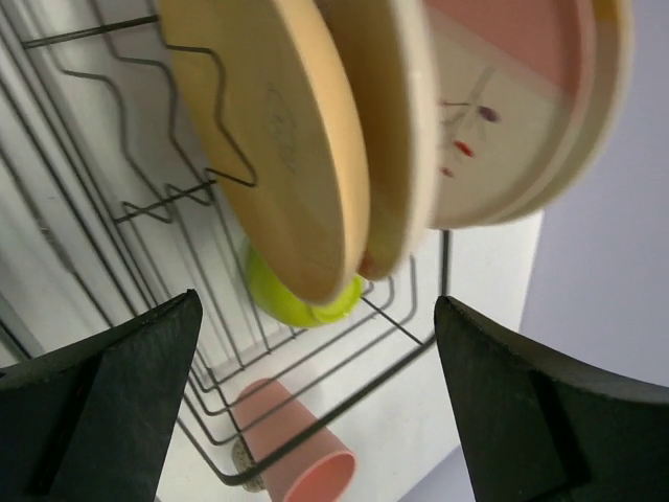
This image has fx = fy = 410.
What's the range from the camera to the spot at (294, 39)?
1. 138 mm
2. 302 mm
1
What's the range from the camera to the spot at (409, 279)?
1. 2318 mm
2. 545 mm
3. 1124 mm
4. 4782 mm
2
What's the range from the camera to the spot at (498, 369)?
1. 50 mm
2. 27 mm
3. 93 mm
3
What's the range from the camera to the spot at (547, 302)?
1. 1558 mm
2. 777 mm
2
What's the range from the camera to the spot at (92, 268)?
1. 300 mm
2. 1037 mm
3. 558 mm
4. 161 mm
1
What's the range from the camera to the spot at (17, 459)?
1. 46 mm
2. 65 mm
2
